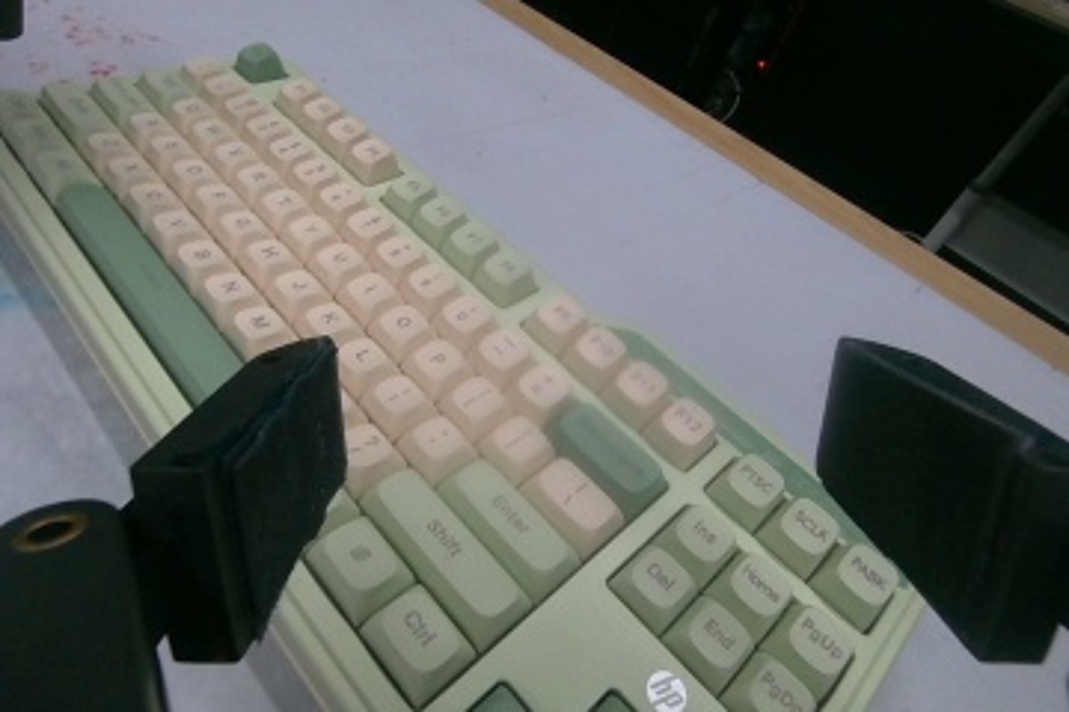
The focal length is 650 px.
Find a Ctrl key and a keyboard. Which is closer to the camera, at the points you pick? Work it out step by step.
Ctrl key: pixel (420, 645), depth ≈ 14.6 cm
Keyboard: pixel (580, 553), depth ≈ 17.5 cm
Depths: 14.6 < 17.5
Answer: Ctrl key
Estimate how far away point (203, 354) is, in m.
0.19
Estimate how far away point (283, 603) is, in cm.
15.4
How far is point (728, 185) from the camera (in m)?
0.41
